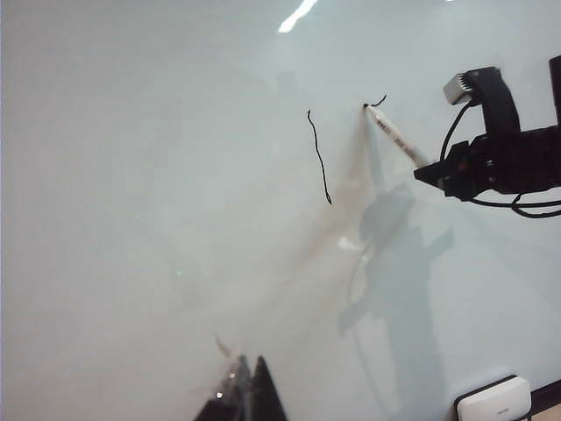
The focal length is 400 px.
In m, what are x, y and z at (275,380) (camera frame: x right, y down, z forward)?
(-0.018, 0.238, 0.564)

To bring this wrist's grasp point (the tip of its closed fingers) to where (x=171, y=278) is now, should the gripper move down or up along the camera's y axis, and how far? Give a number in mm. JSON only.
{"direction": "down", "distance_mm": 48}

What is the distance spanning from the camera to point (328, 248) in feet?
1.829

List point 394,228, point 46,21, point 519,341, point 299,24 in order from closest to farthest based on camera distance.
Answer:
1. point 46,21
2. point 299,24
3. point 394,228
4. point 519,341

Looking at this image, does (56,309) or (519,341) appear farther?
(519,341)

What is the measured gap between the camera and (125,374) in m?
0.512

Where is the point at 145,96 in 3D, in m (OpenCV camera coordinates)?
(-0.169, -0.137, 0.475)

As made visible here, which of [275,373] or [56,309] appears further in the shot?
[275,373]

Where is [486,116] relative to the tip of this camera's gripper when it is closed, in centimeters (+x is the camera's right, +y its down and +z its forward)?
(20.7, -13.3, 30.5)

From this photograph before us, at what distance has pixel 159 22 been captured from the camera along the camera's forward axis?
1.536 feet

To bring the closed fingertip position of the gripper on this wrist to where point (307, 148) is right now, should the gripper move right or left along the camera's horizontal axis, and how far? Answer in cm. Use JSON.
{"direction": "right", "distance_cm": 3.5}

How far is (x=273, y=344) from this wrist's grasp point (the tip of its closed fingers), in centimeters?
48.4

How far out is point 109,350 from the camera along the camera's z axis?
19.80 inches

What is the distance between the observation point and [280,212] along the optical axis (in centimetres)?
53.4

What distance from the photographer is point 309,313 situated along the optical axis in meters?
0.564

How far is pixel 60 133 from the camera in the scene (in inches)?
18.06

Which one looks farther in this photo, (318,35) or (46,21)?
(318,35)

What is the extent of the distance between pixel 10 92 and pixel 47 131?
0.054 meters

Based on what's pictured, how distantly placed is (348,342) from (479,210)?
27.9 centimetres

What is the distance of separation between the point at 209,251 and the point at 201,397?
202 mm

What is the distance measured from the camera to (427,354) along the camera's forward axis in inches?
24.40

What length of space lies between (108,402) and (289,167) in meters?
0.382

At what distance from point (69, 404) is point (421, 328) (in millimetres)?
494

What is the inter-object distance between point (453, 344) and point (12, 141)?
26.08 inches

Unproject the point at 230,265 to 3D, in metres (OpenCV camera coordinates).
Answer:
(-0.076, 0.071, 0.527)

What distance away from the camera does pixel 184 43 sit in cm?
47.8

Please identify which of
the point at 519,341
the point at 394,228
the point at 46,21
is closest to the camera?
the point at 46,21
